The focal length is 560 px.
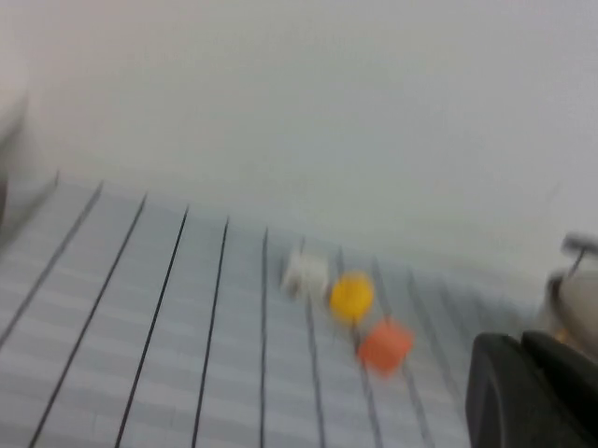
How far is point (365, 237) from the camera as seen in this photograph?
28.36 inches

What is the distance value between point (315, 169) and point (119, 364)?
1.107 feet

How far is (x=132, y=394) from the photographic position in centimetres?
40.2

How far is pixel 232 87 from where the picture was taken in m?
0.612

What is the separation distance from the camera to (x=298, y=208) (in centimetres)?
69.1

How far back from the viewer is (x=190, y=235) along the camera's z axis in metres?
0.624

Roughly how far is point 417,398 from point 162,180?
36.8 cm

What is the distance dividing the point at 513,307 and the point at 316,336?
13.89 inches

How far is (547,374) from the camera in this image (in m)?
0.093

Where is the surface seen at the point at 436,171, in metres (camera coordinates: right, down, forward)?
(0.170, -0.074, 0.681)

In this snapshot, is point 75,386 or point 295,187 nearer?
point 75,386

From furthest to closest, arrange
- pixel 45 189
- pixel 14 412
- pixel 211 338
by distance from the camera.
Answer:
1. pixel 45 189
2. pixel 211 338
3. pixel 14 412

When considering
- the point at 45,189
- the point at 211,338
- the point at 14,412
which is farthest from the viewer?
the point at 45,189

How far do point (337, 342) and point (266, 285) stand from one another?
9.8 centimetres

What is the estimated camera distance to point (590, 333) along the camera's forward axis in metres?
0.474

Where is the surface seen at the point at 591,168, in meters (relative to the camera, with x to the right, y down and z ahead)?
(0.362, -0.078, 0.696)

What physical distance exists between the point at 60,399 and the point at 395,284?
0.431 meters

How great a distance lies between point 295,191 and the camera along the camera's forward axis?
679 millimetres

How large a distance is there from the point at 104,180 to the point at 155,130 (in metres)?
0.087

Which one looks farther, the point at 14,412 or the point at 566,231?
the point at 566,231

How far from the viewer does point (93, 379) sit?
0.401 m

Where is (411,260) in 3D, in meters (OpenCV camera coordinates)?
(0.152, 0.038, 0.741)

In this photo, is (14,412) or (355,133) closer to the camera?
(14,412)
